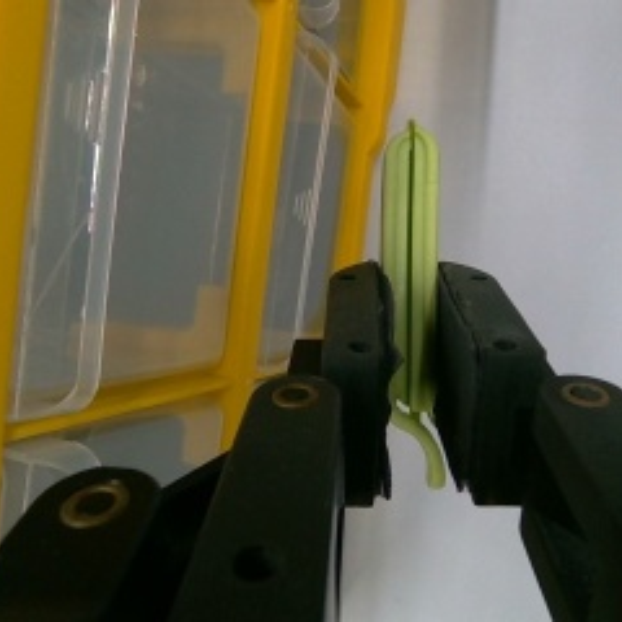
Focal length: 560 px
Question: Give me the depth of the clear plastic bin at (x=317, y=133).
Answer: 21.1 centimetres

